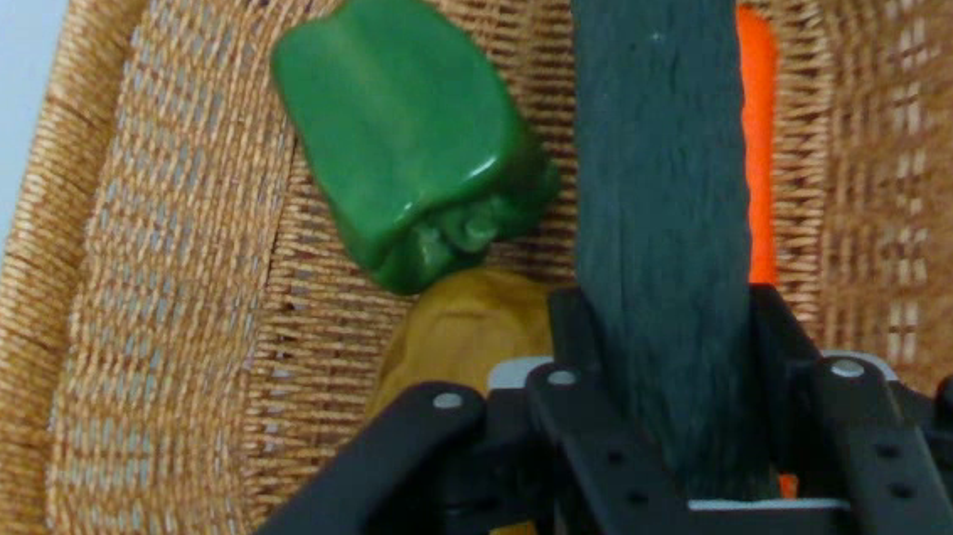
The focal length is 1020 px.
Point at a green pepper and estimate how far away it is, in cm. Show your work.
Position in the image: (409, 138)
Edges: (340, 4), (479, 260)
Apparent size = sqrt((479 - 340)^2 + (260 - 4)^2) = 291 px
Physical size ≈ 8.2 cm
Depth = focal length * physical size / apparent size = 1020 * 8.2 / 291 = 28.7 cm
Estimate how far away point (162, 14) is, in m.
0.323
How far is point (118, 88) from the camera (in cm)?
31.2
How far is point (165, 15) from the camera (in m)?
0.324
